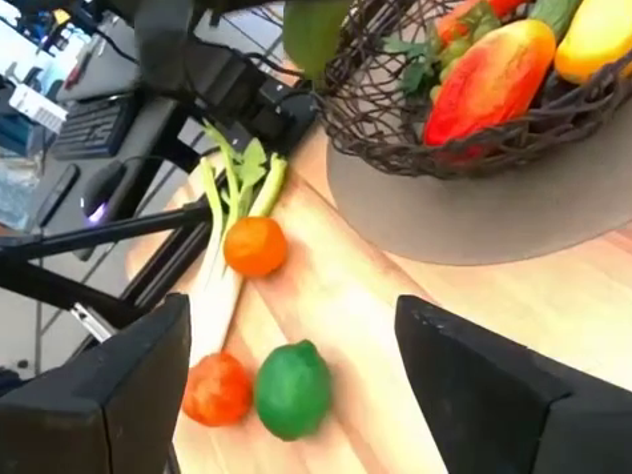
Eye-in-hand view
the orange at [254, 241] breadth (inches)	2.9
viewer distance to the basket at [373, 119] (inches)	19.6
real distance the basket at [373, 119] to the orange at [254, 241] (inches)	7.7
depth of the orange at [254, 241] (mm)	491
